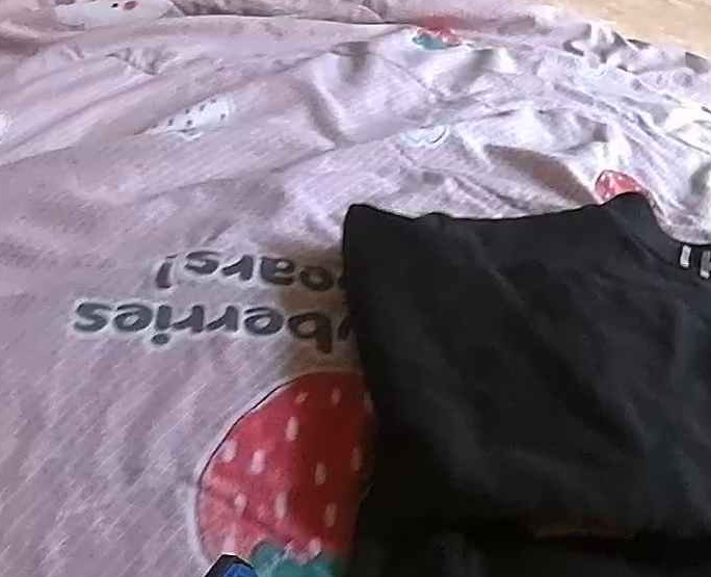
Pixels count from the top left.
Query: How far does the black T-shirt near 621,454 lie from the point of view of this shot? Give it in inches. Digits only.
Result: 8.3
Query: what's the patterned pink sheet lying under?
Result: a black folded garment
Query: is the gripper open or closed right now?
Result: Can't tell, only a small dark and blue tip shows at the bottom edge.
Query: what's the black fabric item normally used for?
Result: wearing as clothing
